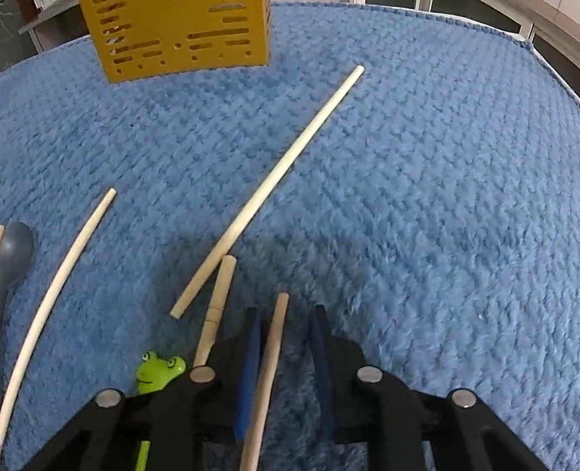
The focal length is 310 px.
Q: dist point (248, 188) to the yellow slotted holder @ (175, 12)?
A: Roughly 16 centimeters.
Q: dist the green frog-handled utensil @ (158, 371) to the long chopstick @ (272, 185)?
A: Roughly 10 centimeters.
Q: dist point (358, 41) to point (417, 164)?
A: Roughly 17 centimeters.
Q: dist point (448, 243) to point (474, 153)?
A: Roughly 8 centimeters.
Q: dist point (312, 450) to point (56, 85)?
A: Roughly 39 centimeters.
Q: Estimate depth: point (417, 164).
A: I'd say 17 centimeters.
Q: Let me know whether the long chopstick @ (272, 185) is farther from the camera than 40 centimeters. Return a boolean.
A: False
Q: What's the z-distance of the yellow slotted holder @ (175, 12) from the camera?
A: I'd say 18 centimeters.
